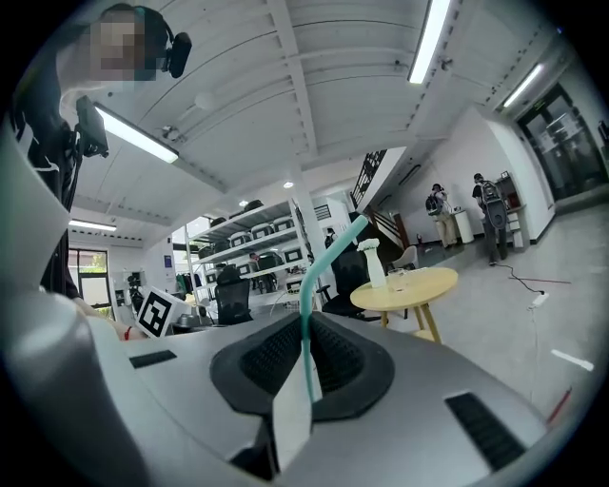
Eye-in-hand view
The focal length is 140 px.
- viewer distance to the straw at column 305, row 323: 0.3 ft.
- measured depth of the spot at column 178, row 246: 15.4 ft.
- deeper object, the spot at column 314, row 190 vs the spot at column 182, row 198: The spot at column 314, row 190.
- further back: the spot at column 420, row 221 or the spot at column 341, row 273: The spot at column 420, row 221.
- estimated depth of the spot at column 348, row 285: 5.8 ft.
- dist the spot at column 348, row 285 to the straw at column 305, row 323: 6.0 ft.
